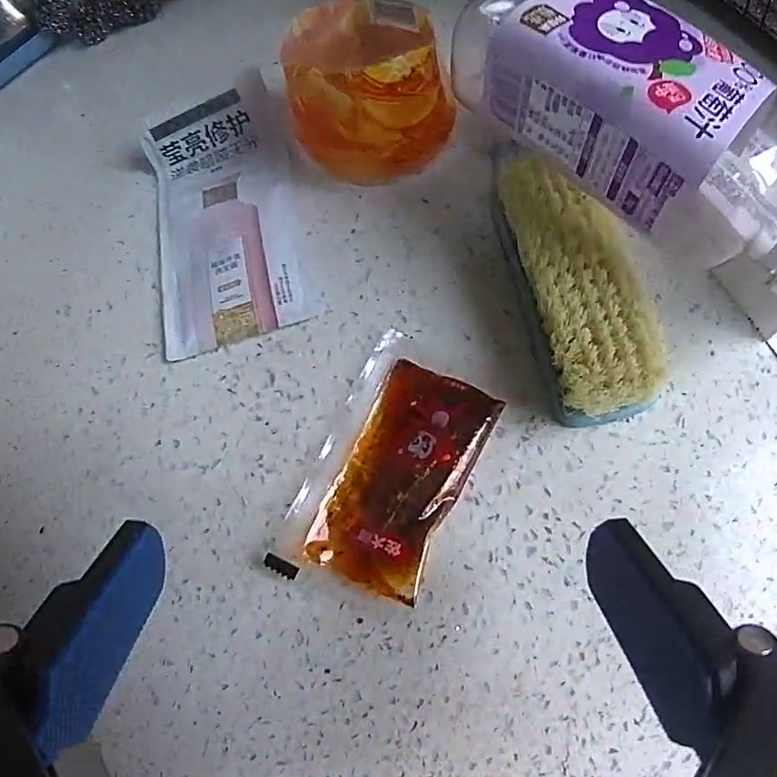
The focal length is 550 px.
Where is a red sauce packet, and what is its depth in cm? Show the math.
Location: (404, 478)
Endpoints: (340, 577), (434, 370)
Span in pixels = √((434 − 340)² + (577 − 370)²) = 227 px
Real span ≈ 6.8 cm
Distance from the camera = focal length × real span / span in pixels = 550 × 6.8 / 227 = 16.5 cm
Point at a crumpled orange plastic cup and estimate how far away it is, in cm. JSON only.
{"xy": [368, 91], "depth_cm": 15.8}
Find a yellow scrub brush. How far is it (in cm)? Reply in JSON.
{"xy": [582, 291], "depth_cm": 14.7}
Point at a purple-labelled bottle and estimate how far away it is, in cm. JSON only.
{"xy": [631, 113], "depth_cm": 11.2}
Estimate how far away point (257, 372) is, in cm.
17.9
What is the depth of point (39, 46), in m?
0.293
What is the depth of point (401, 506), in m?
0.150
